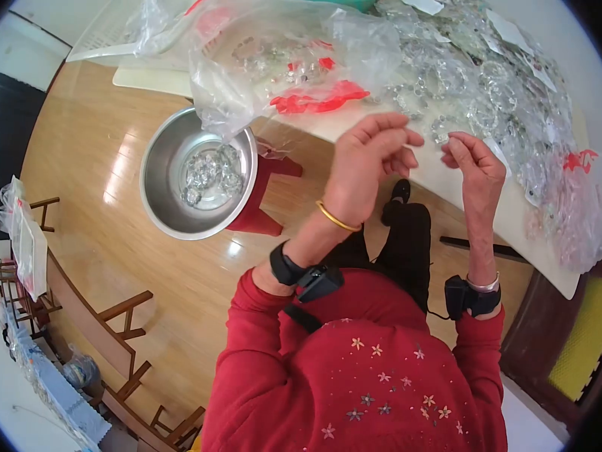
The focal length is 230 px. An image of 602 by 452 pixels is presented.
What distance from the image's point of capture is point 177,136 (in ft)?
1.912

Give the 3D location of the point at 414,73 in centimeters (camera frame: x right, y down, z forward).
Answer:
(18.6, -24.3, 27.9)

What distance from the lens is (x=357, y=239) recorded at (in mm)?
572

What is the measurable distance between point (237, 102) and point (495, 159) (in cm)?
31.5

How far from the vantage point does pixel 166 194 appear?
609mm

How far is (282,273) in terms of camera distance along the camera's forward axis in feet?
0.884

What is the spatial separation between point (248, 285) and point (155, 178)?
515mm

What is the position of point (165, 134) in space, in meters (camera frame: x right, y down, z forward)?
(-0.400, -0.273, 0.562)

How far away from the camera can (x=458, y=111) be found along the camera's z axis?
0.279m

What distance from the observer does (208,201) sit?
63.7 centimetres

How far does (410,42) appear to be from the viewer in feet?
0.829

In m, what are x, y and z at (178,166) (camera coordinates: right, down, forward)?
(-0.377, -0.184, 0.626)

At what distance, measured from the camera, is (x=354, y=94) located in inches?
9.80

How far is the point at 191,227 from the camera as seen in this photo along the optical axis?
646 mm

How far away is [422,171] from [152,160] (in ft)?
2.238

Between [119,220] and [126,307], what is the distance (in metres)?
0.701

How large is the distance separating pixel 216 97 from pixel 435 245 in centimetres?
121.2

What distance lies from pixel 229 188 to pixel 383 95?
47.5 cm
